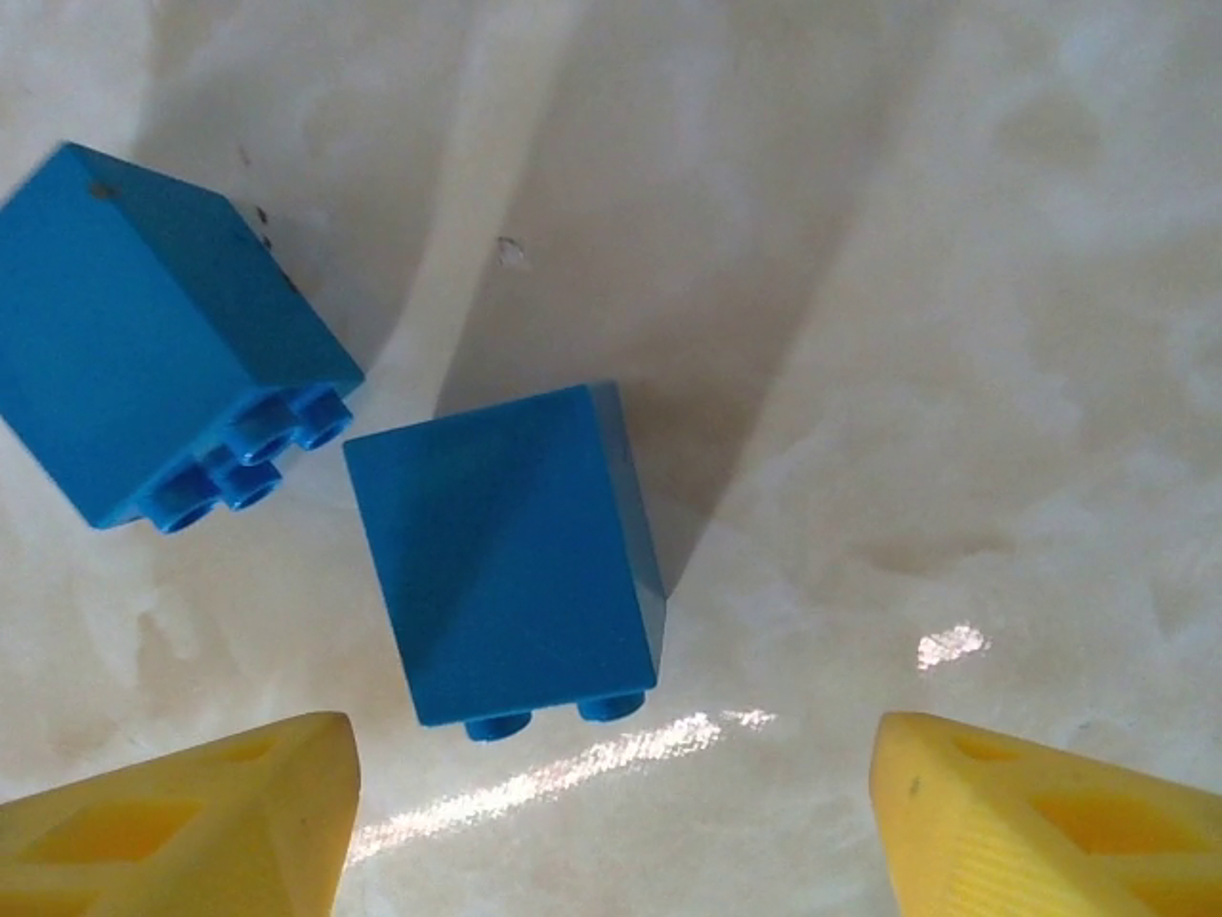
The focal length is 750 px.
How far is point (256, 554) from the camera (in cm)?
13.0
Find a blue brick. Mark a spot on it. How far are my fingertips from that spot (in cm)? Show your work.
Where the fingertips would meet: pixel (616, 750), depth ≈ 9.3 cm
Blue brick: pixel (518, 554), depth ≈ 9.3 cm
Forward = object depth - fingertip depth = 9.3 - 9.3 = 0.0 cm
Right of the fingertips ≈ -1.2 cm
Down from the fingertips ≈ -2.4 cm
Total distance = √(forward² + right² + down²) = √(0.0² + (-1.2)² + (-2.4)²) = 2.7 cm
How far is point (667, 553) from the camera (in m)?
0.122
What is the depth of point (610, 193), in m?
0.115
